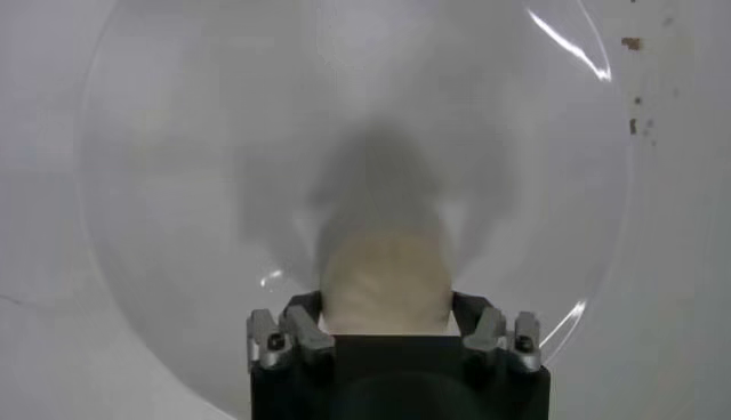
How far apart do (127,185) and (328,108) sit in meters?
0.12

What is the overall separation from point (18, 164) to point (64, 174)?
24 millimetres

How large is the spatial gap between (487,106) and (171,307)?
229mm

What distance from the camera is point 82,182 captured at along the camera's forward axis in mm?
202

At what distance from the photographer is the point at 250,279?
0.768ft

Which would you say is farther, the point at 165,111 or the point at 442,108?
the point at 442,108

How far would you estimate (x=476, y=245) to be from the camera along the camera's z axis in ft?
0.82

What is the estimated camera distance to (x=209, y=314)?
0.23m

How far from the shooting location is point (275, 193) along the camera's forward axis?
23.2 centimetres

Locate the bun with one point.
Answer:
(383, 275)

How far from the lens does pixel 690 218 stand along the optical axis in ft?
0.92

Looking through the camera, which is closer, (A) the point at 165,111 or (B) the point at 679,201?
(A) the point at 165,111

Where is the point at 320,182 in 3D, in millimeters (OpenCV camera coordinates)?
(-31, -20, 235)

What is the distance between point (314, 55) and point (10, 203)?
0.651ft

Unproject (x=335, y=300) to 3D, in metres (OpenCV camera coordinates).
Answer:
(-0.021, 0.052, 0.228)

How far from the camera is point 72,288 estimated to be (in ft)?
0.75

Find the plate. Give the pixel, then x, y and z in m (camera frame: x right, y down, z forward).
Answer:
[173, 172], at (-0.114, -0.024, 0.219)

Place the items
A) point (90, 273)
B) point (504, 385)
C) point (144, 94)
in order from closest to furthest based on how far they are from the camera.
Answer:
point (504, 385) → point (144, 94) → point (90, 273)

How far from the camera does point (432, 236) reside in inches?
9.72
